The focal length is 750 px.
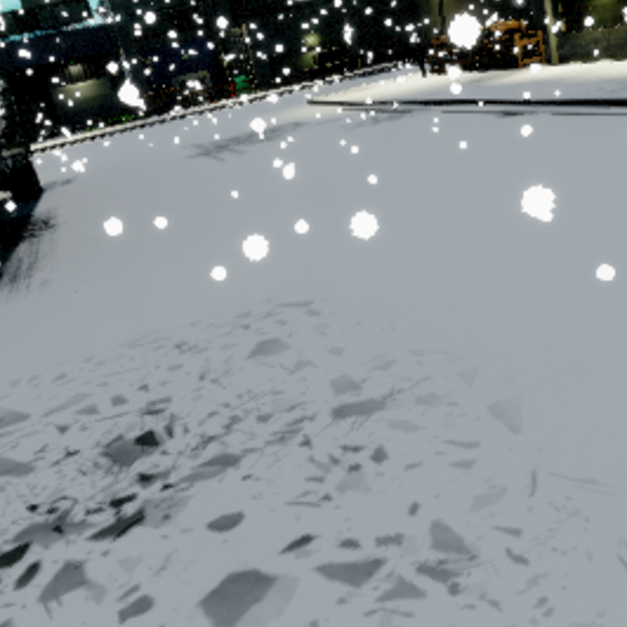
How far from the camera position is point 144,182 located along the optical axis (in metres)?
21.7

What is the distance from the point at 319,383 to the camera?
20.3ft

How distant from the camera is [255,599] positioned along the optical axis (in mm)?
3934

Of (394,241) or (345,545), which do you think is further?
(394,241)

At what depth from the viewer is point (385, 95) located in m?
29.0

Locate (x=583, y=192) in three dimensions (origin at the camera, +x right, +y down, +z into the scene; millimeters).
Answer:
(3672, -1657, 9854)

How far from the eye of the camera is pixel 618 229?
7997mm

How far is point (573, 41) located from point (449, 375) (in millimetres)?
23757

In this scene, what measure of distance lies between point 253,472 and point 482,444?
1517mm

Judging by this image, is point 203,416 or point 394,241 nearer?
point 203,416

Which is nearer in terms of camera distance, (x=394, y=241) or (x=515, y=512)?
(x=515, y=512)

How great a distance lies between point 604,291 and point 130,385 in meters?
4.39

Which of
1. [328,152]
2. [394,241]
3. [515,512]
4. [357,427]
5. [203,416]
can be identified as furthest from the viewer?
[328,152]

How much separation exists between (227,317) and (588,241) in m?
4.00

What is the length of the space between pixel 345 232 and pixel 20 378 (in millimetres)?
4760

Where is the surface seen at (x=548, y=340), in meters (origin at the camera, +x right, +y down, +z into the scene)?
(1.88, 0.20, 5.86)

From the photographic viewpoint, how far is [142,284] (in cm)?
1066

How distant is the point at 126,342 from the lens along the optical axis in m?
8.37

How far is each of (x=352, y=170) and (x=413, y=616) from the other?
1292 centimetres

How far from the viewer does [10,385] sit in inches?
314

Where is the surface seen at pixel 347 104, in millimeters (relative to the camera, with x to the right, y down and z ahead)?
(1509, -8661, 30695)

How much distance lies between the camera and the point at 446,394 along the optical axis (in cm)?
543

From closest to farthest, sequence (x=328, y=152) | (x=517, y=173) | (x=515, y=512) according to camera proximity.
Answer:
(x=515, y=512) < (x=517, y=173) < (x=328, y=152)
